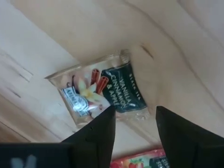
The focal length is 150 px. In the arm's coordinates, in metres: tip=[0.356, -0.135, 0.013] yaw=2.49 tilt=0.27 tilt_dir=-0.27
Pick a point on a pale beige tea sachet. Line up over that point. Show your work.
Pale beige tea sachet: at (100, 91)
Going straight down, the gripper lands at: (139, 97)
Offset right in the image ≈ -0.033 m
Offset up in the image ≈ 0.004 m
Image right, in the arm's axes = (cos(yaw), sin(yaw)) = (cos(2.49), sin(2.49)) = (-0.795, 0.606)
Image up, in the arm's axes = (-sin(yaw), cos(yaw)) = (-0.606, -0.795)
Move = offset right × image right + offset up × image up = -0.033 × (-0.795, 0.606) + 0.004 × (-0.606, -0.795) = (0.024, -0.023) m
New position = tip + move = (0.356, -0.135) + (0.024, -0.023) = (0.380, -0.158) m
Length of the move = √(0.024² + (-0.023)²) = 0.033 m
Lined up already (within 0.02 m)? 0.033 ≥ 0.02, so no
